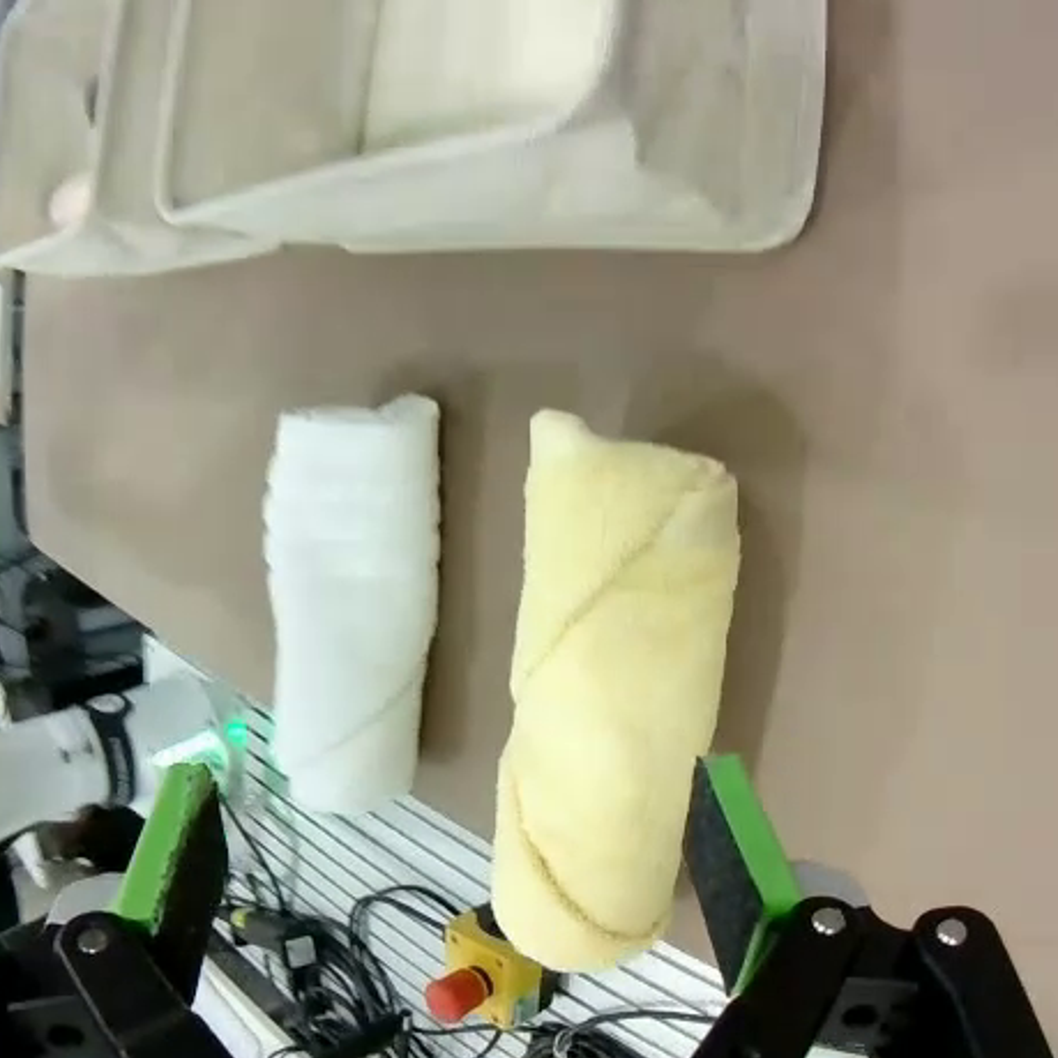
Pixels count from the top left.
I'm about to grab the yellow towel. How wide is it?
Answer:
approx. 7.9 centimetres
